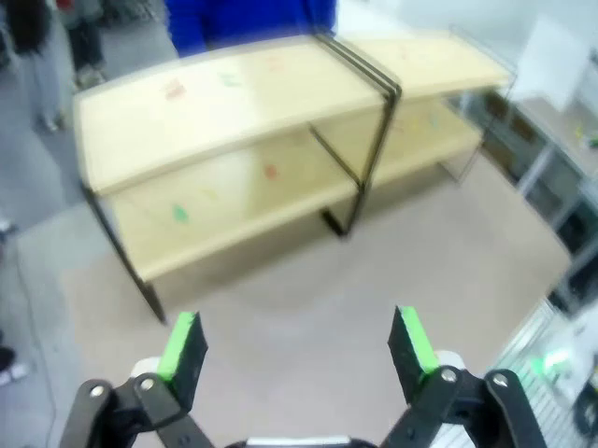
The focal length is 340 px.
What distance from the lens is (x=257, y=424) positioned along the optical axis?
0.49 meters

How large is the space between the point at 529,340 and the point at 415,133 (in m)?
0.66

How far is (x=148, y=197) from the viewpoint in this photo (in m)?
0.53

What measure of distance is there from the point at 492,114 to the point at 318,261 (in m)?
2.62

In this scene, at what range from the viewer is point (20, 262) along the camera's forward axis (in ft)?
4.64

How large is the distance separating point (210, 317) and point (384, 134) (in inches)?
17.01

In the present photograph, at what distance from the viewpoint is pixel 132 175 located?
312mm

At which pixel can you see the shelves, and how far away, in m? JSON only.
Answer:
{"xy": [251, 103], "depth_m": 0.397}

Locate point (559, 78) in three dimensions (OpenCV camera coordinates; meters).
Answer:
(1.520, -0.878, 1.416)

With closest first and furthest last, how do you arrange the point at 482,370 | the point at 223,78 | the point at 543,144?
1. the point at 223,78
2. the point at 482,370
3. the point at 543,144

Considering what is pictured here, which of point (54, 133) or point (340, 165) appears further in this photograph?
point (54, 133)

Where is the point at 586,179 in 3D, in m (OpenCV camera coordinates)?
(1.465, -0.252, 1.268)

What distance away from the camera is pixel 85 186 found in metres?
0.29

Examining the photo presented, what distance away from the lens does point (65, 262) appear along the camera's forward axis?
147.2cm

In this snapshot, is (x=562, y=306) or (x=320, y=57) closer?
(x=320, y=57)

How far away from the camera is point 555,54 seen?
1343 millimetres

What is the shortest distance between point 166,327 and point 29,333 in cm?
129.3

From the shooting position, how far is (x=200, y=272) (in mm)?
638
